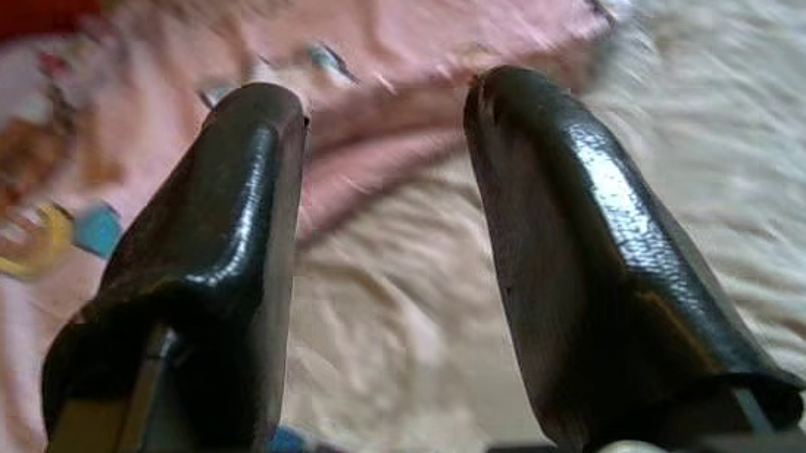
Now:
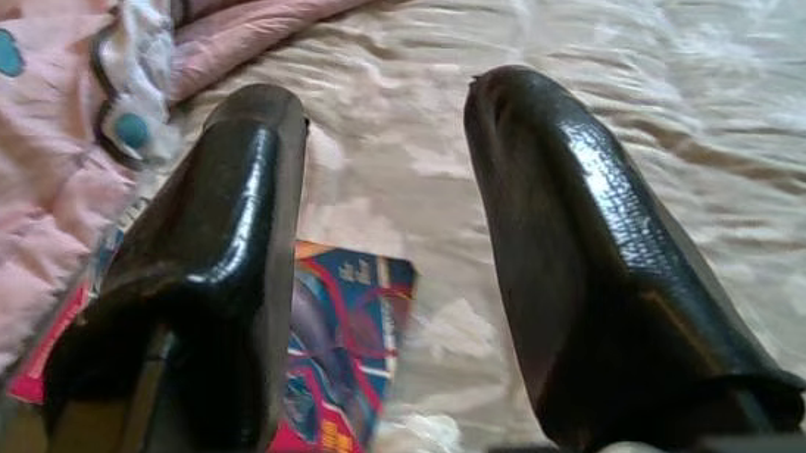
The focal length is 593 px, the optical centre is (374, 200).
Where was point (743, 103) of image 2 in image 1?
out of view
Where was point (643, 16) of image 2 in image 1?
[788, 165]
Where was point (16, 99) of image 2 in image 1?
hidden
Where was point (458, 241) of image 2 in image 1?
out of view
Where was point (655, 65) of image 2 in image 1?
[804, 233]
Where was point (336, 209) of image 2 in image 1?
[433, 423]
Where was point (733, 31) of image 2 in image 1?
out of view
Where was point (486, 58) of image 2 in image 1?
hidden
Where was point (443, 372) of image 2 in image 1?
out of view
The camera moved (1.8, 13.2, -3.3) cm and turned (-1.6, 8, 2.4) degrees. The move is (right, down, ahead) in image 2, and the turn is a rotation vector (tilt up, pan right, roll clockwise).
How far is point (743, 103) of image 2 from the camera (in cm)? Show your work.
Match in image 1: out of view, so can't triangulate
Depth by eye ~ 52.8 cm
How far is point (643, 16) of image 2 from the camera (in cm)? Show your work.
Match in image 1: (788, 165)
Lens distortion: small
Corrected for the turn = (788, 165) rotated by (1.6, -8, -2.4) degrees = (674, 137)
Disparity in y = 137 - 16 = 121 px
Pixels from centre = 137 - 200 = -63 px
Depth = (focal length * move down - pixels from centre * move ahead) / disparity = (593 * 13.2 - (-63) * (-3.3)) / 121 = (7827.6 - 207.9) / 121 = 7619.7 / 121 = 63.0 cm
